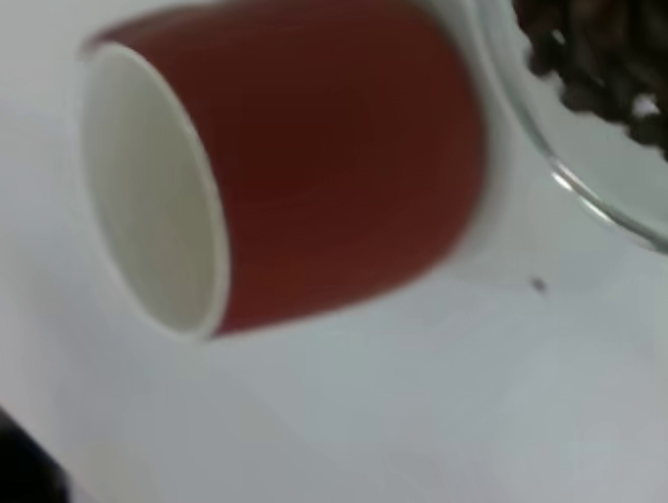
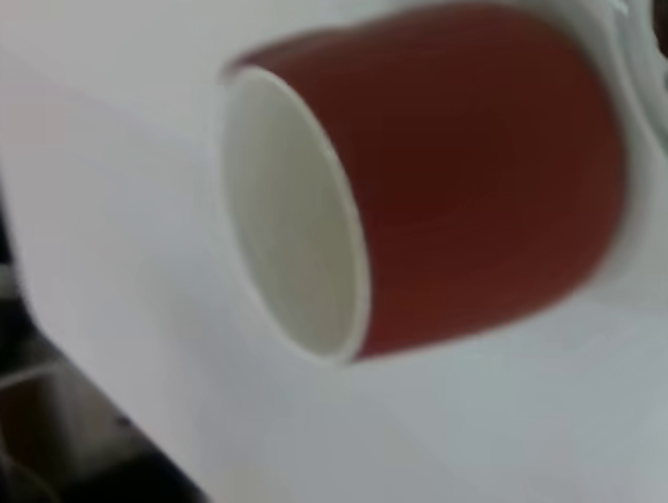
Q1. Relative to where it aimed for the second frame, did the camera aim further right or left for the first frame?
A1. right

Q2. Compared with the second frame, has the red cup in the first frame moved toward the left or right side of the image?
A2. left

